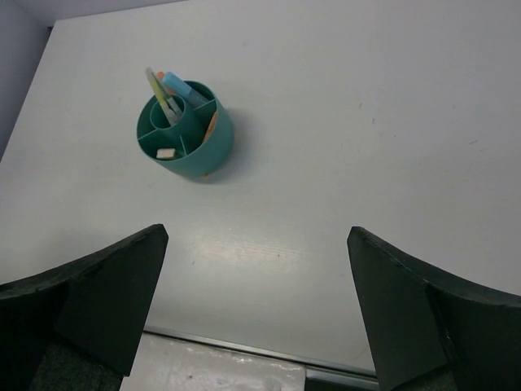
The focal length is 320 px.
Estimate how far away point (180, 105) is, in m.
0.51
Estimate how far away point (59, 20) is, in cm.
84.4
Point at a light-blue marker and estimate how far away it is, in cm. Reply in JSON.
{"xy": [171, 81], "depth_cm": 50.0}
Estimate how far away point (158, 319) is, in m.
0.52
